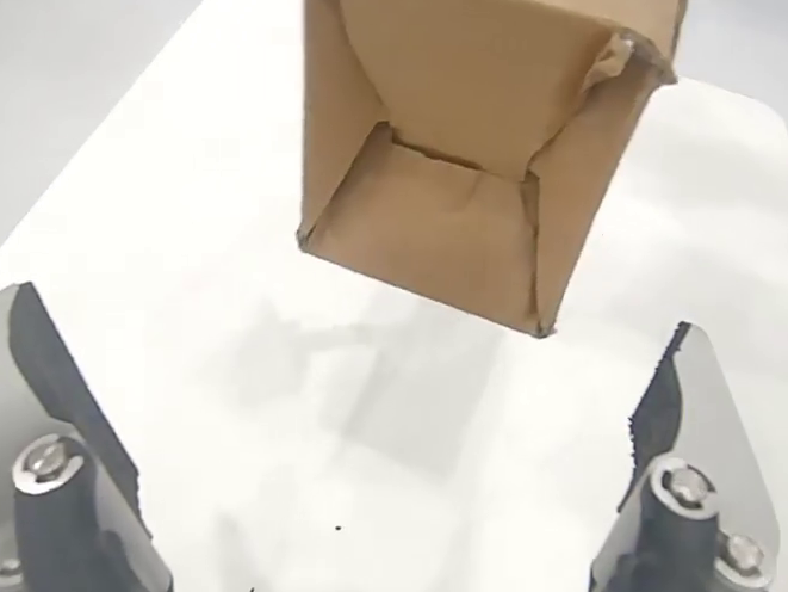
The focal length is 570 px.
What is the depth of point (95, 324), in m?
0.34
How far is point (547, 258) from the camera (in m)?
0.15
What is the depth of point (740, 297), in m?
0.43
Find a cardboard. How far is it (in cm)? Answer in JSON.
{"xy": [483, 74], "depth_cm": 12.2}
